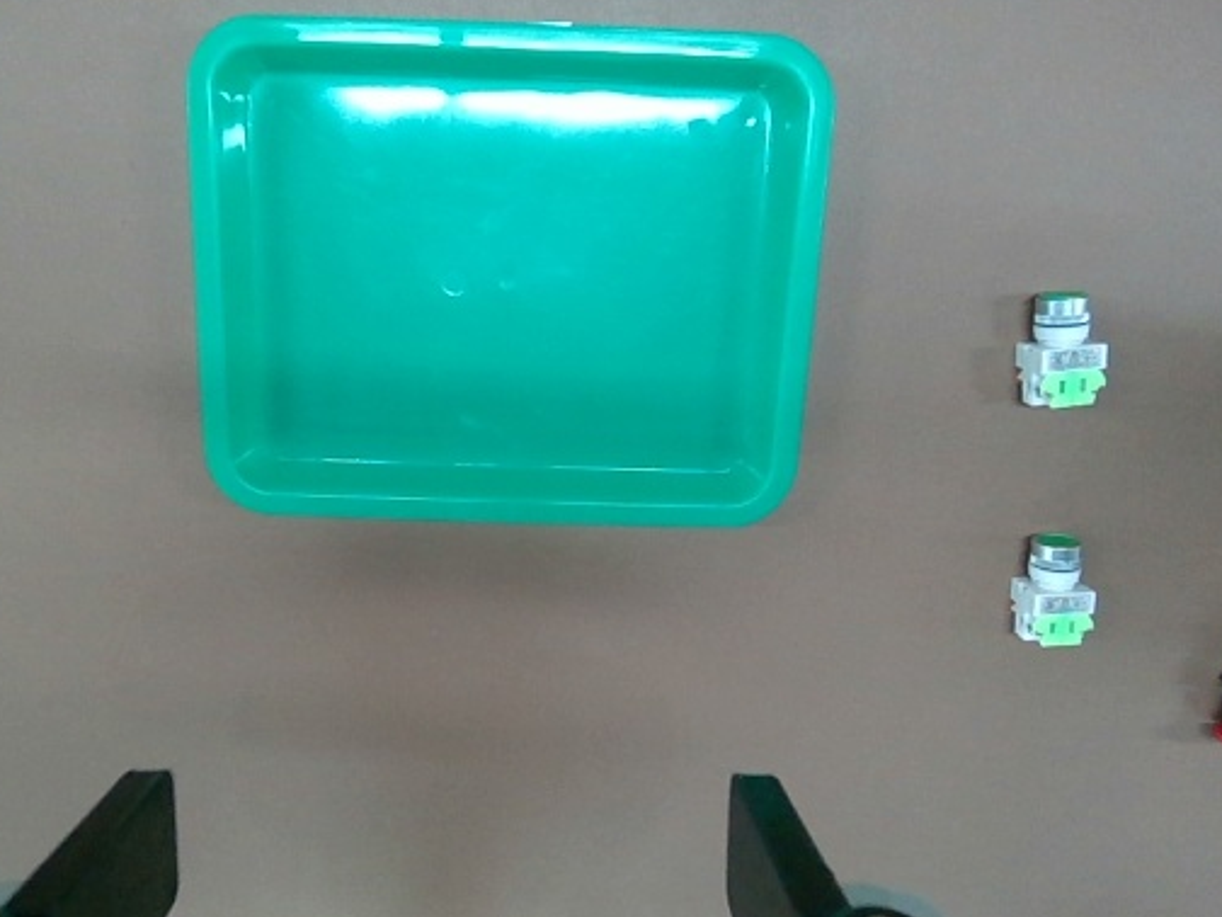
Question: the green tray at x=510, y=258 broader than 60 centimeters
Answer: Nope

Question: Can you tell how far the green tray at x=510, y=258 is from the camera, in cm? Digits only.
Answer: 52.4

